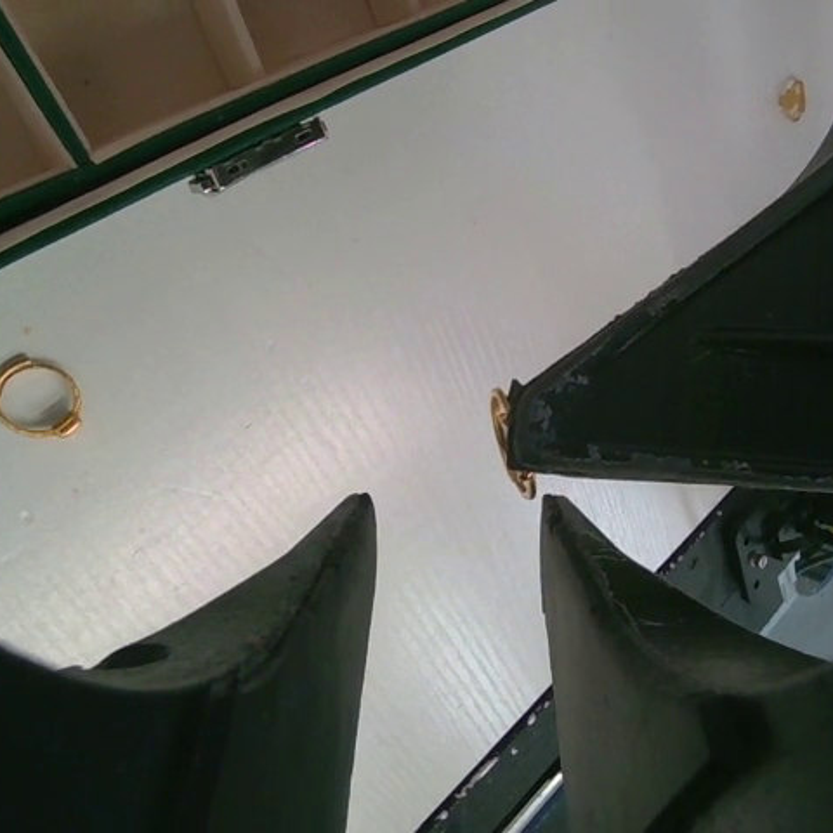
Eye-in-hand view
### is the small silver latch @ (304,137) more right than the gripper fingers
no

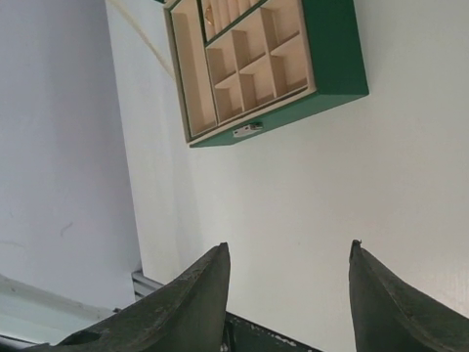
### is the green jewelry box @ (267,57) more right than the gripper fingers
no

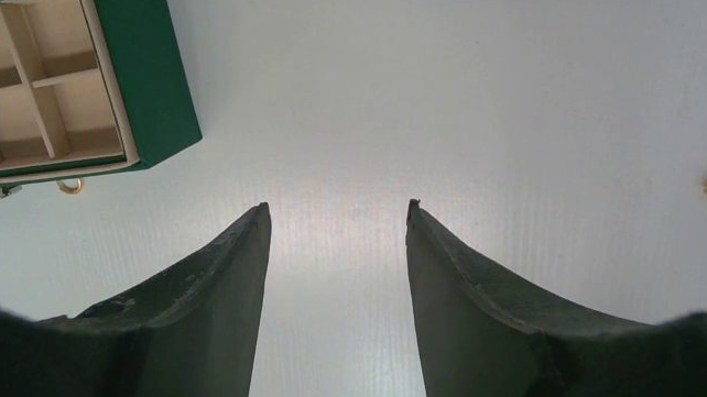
### is the green jewelry box @ (31,88) more right than the gripper fingers
no

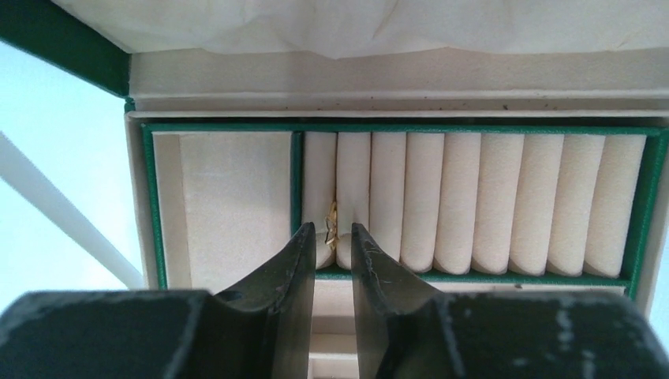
### is the green tray @ (600,126) more right than the gripper fingers
yes

